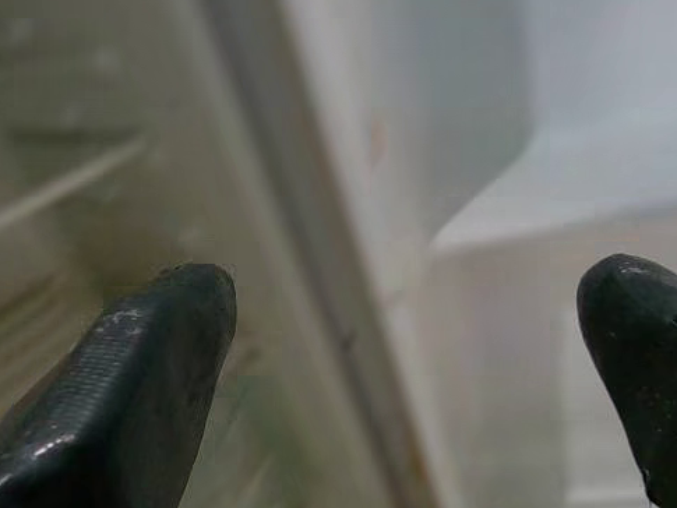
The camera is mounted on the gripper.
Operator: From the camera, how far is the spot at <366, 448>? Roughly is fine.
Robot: 19 in
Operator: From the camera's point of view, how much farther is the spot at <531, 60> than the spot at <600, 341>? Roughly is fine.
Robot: 7 in
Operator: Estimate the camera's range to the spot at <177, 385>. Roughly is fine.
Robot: 3 in
